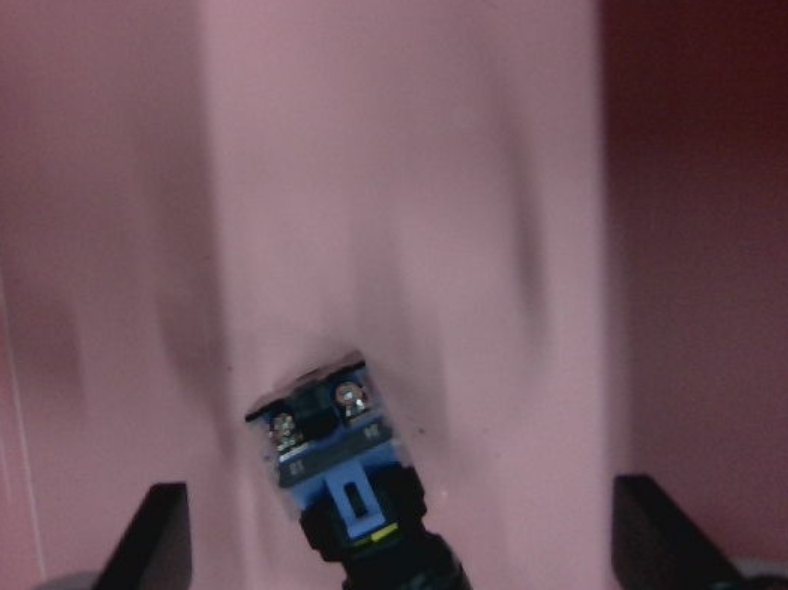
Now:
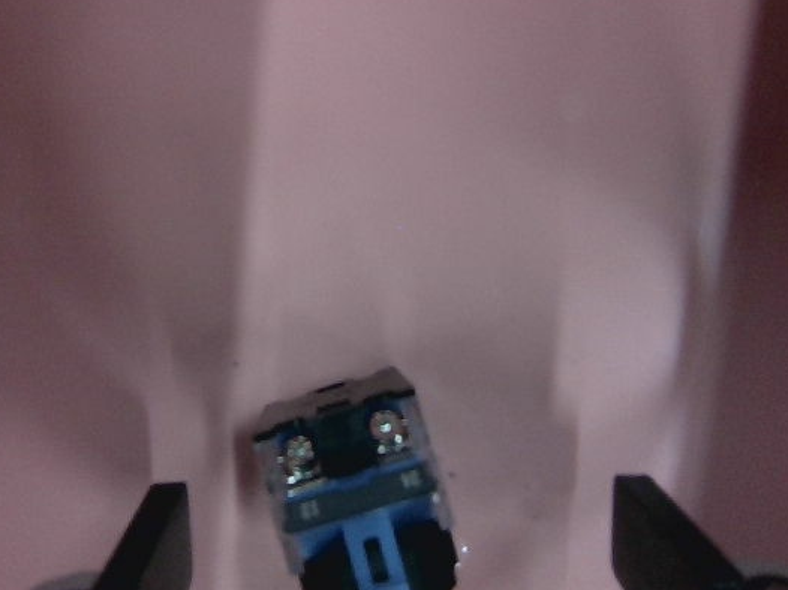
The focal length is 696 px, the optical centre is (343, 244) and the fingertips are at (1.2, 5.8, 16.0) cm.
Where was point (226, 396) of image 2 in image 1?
[226, 393]
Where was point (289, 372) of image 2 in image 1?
[274, 367]
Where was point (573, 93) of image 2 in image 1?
[461, 106]
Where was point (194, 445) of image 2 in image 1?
[205, 435]
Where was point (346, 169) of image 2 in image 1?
[291, 197]
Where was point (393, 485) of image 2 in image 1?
[359, 438]
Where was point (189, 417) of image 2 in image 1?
[199, 414]
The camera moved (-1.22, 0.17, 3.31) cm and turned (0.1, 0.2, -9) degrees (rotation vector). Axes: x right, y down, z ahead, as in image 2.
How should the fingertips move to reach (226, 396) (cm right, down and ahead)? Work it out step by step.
Match in image 1: (226, 393)
Lens distortion: small
Without the rotation = (226, 393) rotated by (-0.1, -0.2, 9) degrees = (201, 374)
Shift in x = 201 - 226 = -25 px
Pixels from centre = 201 - 343 = -142 px
Depth = (focal length · move right - pixels from centre · move ahead) / shift = (696 · (-1.22) - (-142) · 3.31) / (-25) = (-849.12 - (-470.02)) / (-25) = -379.1 / (-25) = 15.2 cm
Right of the camera = (x - centre x) · depth / focal length = (226 - 343) · 15.2 / 696 = -2.6 cm
Down from the camera = (y - centre y) · depth / focal length = (396 - 244) · 15.2 / 696 = 3.3 cm
Offset = (right, down, depth) - fingertips = (-2.6, 3.3, 15.2) - (1.2, 5.8, 16.0) = (-3.8, -2.5, -0.8) cm
Between the fingers? no
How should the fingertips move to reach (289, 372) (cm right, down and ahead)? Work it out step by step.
Match in image 1: (274, 367)
Lens distortion: small
Without the rotation = (274, 367) rotated by (-0.1, -0.2, 9) degrees = (253, 356)
Shift in x = 253 - 289 = -36 px
Pixels from centre = 253 - 343 = -90 px
Depth = (focal length · move right - pixels from centre · move ahead) / shift = (696 · (-1.22) - (-90) · 3.31) / (-36) = (-849.12 - (-297.9)) / (-36) = -551.22 / (-36) = 15.3 cm
Right of the camera = (x - centre x) · depth / focal length = (289 - 343) · 15.3 / 696 = -1.2 cm
Down from the camera = (y - centre y) · depth / focal length = (372 - 244) · 15.3 / 696 = 2.8 cm
Offset = (right, down, depth) - fingertips = (-1.2, 2.8, 15.3) - (1.2, 5.8, 16.0) = (-2.4, -3.0, -0.7) cm
Between the fingers? no
